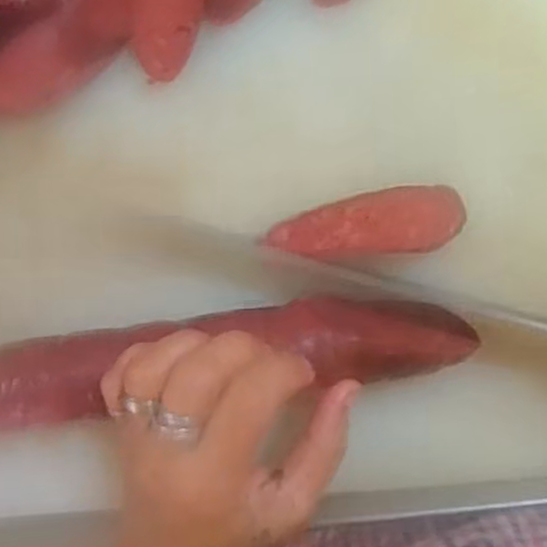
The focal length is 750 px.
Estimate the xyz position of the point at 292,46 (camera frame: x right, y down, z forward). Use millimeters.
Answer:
(9, -108, 358)

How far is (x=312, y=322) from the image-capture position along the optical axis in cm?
32.0

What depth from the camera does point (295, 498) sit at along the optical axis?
303mm

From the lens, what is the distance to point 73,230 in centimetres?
35.8

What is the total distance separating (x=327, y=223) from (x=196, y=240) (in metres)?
0.062

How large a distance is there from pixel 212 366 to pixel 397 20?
0.190 metres

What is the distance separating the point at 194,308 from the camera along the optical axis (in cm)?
34.7

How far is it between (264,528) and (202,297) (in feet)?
0.347

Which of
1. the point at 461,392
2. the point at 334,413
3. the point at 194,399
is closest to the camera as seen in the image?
the point at 194,399

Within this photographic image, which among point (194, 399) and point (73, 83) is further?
point (73, 83)

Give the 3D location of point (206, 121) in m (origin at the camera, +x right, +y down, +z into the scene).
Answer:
(-0.032, -0.072, 0.355)

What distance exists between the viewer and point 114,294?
35.2cm

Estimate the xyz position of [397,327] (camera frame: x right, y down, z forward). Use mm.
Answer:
(53, 23, 325)

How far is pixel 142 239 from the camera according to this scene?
351mm

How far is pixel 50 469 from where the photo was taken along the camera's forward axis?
1.190 feet

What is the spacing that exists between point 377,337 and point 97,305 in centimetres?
13.3

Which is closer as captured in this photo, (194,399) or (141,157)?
(194,399)

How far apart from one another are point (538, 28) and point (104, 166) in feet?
0.695

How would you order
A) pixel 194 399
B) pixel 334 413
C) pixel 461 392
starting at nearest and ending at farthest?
1. pixel 194 399
2. pixel 334 413
3. pixel 461 392

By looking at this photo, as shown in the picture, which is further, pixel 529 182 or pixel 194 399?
pixel 529 182

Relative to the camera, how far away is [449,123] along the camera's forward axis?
0.352 meters

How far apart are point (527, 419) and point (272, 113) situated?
183mm

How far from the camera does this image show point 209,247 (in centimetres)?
34.6
